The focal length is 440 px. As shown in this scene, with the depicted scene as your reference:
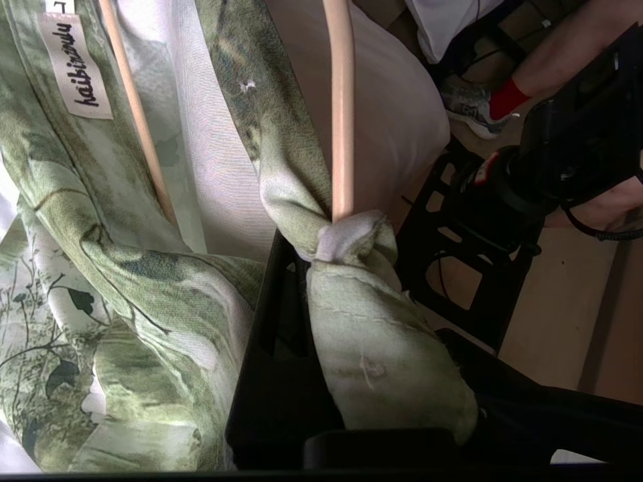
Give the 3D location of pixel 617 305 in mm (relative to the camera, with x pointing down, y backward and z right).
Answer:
(207, -1455, 939)

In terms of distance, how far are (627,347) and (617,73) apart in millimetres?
1347

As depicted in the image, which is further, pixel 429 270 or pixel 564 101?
pixel 429 270

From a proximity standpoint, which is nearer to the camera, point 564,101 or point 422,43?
point 564,101

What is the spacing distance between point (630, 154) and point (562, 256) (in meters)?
1.23

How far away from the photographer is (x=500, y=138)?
1.44 meters

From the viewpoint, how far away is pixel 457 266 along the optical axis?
19.43 inches

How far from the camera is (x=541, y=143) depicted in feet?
1.31

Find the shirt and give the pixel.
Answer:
(121, 301)

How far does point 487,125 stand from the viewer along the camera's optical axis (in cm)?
140.6

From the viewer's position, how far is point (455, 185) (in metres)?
0.51

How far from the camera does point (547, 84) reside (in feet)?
4.03

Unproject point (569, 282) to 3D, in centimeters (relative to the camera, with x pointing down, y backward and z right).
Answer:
(13.2, -144.0, 78.5)

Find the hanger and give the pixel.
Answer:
(340, 120)

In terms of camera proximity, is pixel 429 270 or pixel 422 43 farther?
pixel 422 43

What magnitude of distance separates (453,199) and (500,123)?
3.383 ft

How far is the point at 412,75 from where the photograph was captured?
577 mm

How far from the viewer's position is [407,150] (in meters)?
0.56

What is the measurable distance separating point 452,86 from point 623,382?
1028 millimetres
